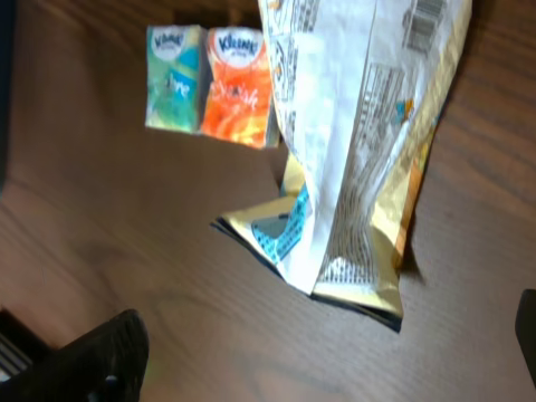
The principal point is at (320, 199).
> I'm trying to figure out where the green packet is compared to the tips of the gripper fingers. Can you give me x, y, z in millimetres? The axes follow the camera: x right, y down, z forward.
(-100, -143, 154)
> Compute the offset of the barcode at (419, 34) from the fingertips (where they meet when closed) in the camera frame, x right, y down, z forward, in millimetres.
(47, -114, 77)
